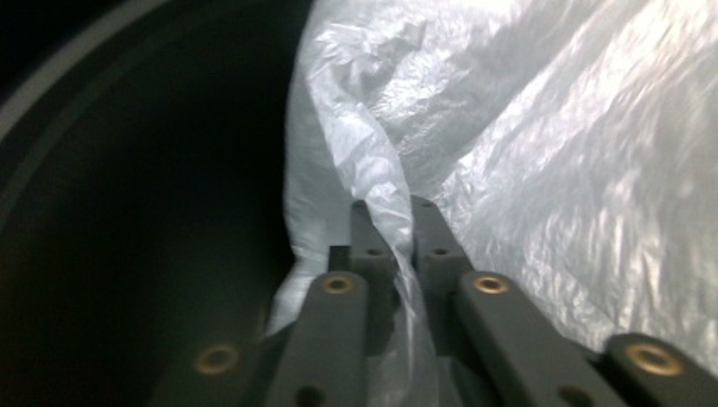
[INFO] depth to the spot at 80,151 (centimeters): 13.6
